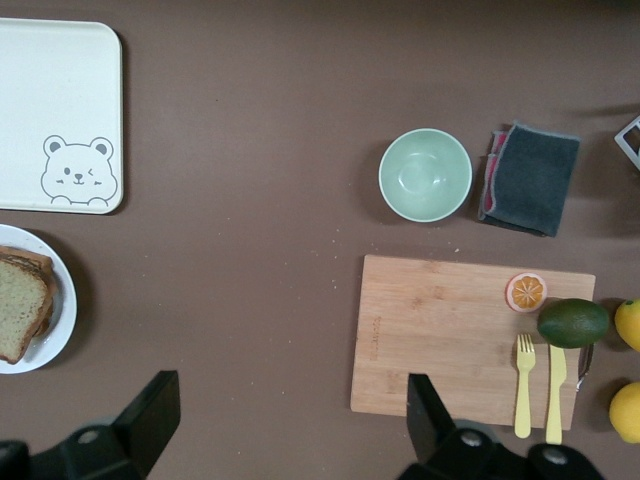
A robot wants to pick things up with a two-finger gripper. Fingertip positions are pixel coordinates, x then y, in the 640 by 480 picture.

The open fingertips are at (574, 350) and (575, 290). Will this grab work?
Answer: Yes

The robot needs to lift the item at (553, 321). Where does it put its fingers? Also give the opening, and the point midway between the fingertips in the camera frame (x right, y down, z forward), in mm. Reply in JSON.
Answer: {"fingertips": [[550, 350], [586, 293]], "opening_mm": 90, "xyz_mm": [334, 109, 520]}

